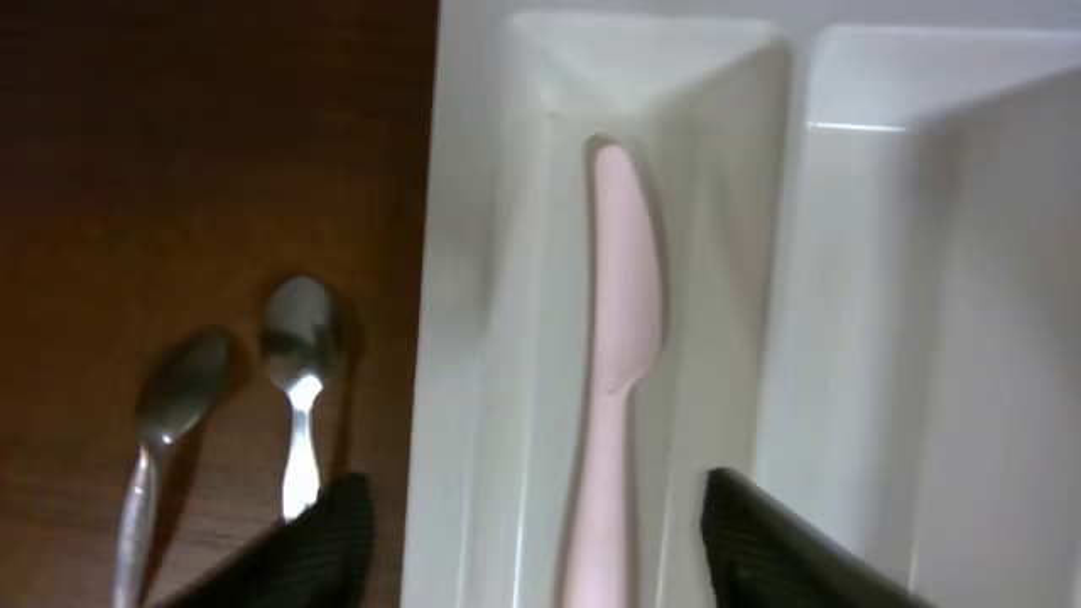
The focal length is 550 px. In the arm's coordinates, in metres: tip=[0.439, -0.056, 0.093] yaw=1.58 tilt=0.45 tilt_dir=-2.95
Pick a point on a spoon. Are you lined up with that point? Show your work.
Spoon: pixel (186, 387)
Spot straight below the gripper: (564, 397)
Error right in the picture ~ -0.142 m
Error up in the picture ~ -0.001 m
Picture right, in the arm's axes = (cos(yaw), sin(yaw)) = (cos(1.58), sin(1.58)) = (-0.009, 1.000)
Picture up, in the arm's axes = (-sin(yaw), cos(yaw)) = (-1.000, -0.009)
Move = error right * picture right + error up * picture up = -0.142 * (-0.009, 1.000) + (-0.001) * (-1.000, -0.009) = (0.002, -0.142) m
Goal = tip + move = (0.439, -0.056) + (0.002, -0.142) = (0.441, -0.198) m
Length of the move = sqrt(0.002**2 + (-0.142)**2) = 0.142 m
Lined up (within 0.02 m)? 0.142 >= 0.02, so no
